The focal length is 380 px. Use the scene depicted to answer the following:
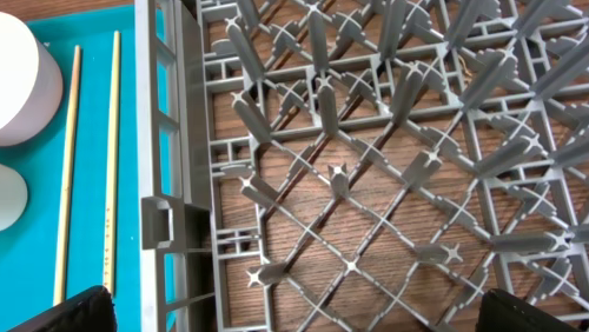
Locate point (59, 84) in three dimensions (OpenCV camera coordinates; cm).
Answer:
(-21.3, -7.4, 34.5)

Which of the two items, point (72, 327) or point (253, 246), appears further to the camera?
point (253, 246)

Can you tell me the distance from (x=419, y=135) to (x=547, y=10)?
0.120m

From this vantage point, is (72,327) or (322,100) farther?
(322,100)

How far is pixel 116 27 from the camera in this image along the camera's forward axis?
14.23 inches

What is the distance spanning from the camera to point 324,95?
0.231 meters

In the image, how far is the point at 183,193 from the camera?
256mm

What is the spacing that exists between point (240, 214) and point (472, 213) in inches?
6.93

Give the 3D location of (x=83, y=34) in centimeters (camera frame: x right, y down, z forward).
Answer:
(-20.4, -12.7, 36.6)

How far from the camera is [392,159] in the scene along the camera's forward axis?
0.301 meters

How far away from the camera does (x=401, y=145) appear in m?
0.302

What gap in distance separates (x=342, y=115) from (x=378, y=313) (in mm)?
152

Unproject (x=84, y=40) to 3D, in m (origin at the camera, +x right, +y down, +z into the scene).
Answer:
(-0.203, -0.121, 0.366)

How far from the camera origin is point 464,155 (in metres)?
0.278

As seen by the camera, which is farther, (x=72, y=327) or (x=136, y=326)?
(x=136, y=326)

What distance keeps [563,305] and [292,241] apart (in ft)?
0.628

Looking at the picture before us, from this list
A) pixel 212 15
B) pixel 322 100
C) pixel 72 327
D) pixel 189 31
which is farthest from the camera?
pixel 212 15

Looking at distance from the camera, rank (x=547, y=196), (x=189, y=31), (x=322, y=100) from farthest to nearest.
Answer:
(x=189, y=31) → (x=547, y=196) → (x=322, y=100)

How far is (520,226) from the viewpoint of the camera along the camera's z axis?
0.889 ft

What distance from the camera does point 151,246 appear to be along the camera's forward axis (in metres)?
0.212

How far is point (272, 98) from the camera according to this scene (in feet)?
1.061

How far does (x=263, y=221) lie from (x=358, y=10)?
186mm

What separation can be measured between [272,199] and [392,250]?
0.098 meters
